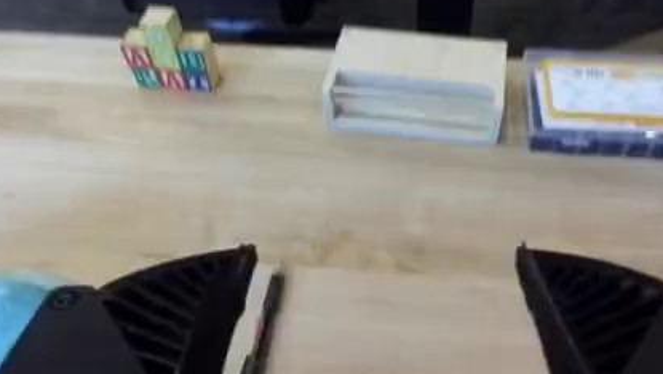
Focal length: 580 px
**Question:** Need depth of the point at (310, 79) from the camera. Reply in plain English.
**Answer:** The point at (310, 79) sits about 0.69 m away.

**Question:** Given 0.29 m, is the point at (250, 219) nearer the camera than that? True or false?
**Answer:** false

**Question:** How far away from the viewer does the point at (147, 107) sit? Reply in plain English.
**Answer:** About 0.67 m.

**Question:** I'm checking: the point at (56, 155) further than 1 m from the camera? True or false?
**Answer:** false

